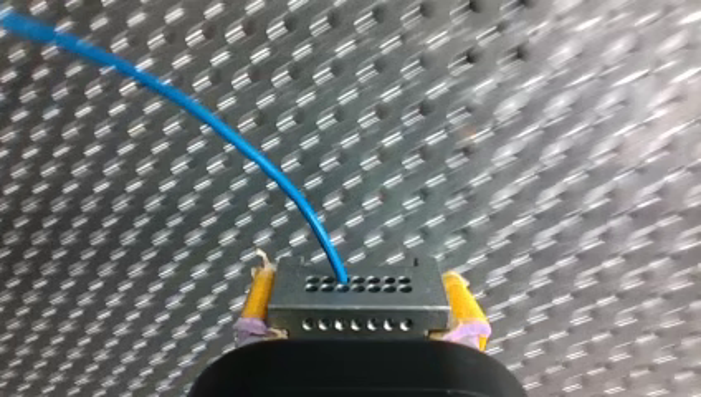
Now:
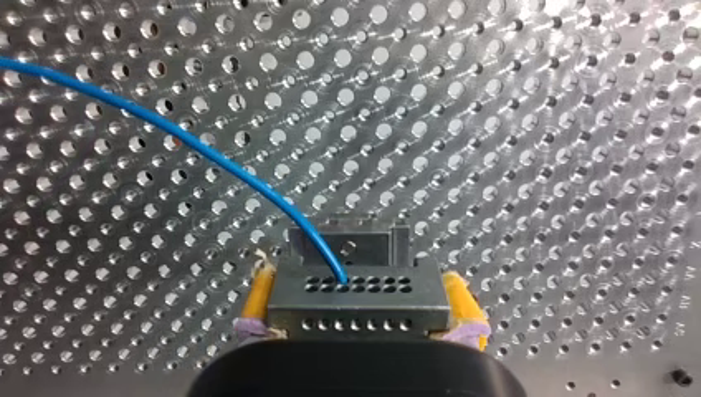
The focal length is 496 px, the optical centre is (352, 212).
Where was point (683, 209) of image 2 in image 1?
out of view
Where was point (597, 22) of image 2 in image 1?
out of view
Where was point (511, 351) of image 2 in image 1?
out of view
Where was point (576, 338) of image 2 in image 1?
out of view
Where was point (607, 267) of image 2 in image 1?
out of view
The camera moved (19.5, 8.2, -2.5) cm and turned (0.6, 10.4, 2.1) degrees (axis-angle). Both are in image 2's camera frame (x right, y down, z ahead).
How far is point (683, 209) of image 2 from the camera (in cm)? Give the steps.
In image 1: out of view, so can't triangulate
Depth by eye ≈ 29.8 cm
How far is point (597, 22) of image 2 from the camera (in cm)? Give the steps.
In image 1: out of view, so can't triangulate
Depth by eye ≈ 26.4 cm
